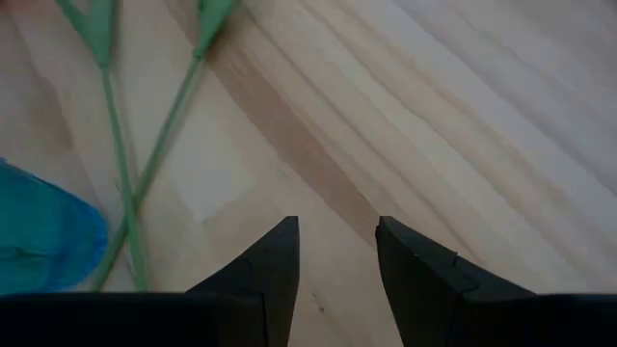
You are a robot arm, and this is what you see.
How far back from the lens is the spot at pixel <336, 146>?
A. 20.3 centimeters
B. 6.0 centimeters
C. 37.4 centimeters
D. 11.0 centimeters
A
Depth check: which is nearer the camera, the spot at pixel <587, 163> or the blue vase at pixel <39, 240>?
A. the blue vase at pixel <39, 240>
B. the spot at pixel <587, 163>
A
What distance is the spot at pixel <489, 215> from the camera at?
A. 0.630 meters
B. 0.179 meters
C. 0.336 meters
B
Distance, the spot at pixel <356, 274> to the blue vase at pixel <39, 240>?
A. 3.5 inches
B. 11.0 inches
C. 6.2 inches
C
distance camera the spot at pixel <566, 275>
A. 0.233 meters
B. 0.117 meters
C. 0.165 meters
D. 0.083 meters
C
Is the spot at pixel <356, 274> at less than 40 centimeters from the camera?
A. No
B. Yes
B
